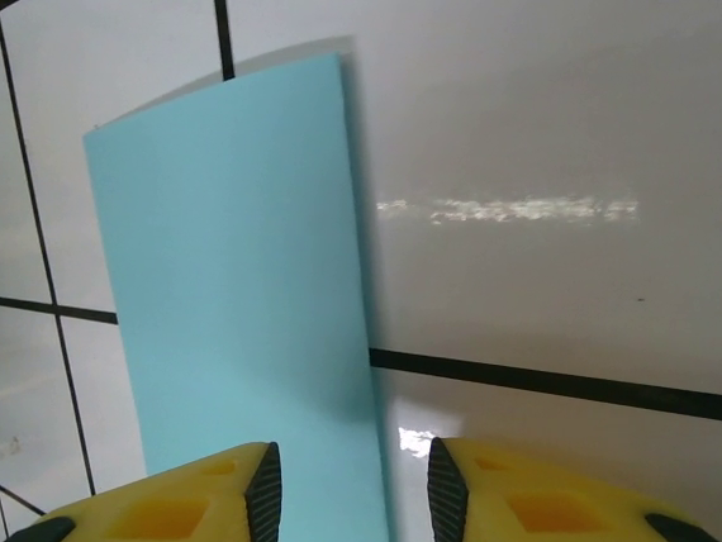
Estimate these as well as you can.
In camera coordinates, point (452,504) has a depth of 79 mm.
Looking through the camera, point (621,175) is about 74 mm away.
Point (578,213) is at a depth of 78 mm.
In camera coordinates, point (644,139) has a depth of 72 mm.
The depth of point (189,352) is 136 mm.
Measured from the camera, point (554,480) is 72 mm away.
The range from the camera to point (455,424) is 97 mm.
The real-world distance between point (621,175) and point (455,424) is approximately 53 mm.
